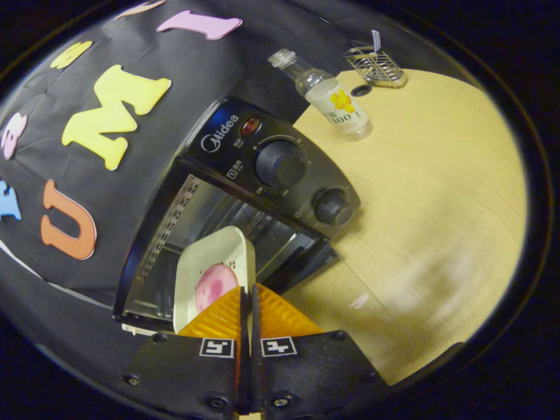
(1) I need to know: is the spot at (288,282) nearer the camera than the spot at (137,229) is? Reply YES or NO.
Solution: NO
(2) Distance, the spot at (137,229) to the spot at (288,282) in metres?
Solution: 0.178
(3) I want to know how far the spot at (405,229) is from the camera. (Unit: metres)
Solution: 0.172
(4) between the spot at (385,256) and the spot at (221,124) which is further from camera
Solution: spot at (385,256)
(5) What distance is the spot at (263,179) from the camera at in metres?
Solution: 0.127
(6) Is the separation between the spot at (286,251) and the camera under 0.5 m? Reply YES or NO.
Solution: YES
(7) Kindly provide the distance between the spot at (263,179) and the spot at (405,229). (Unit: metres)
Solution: 0.164
